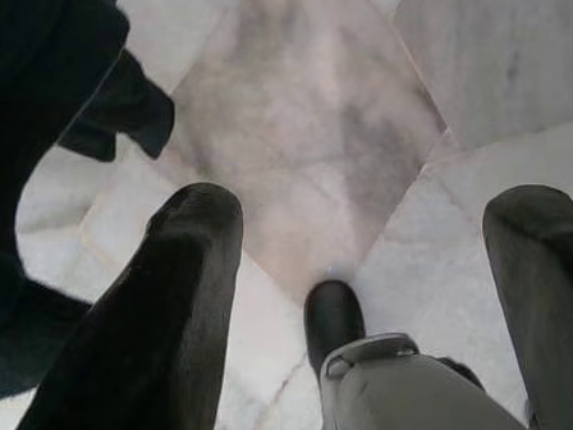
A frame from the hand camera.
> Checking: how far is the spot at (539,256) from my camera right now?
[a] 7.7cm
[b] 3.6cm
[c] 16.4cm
[a]
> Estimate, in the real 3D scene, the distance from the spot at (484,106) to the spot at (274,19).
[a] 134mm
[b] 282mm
[b]
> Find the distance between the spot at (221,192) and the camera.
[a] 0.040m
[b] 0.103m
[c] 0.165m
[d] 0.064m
[b]
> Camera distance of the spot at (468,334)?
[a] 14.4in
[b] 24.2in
[b]
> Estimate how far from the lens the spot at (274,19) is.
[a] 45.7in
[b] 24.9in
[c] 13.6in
[b]
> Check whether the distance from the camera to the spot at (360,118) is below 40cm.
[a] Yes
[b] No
[b]
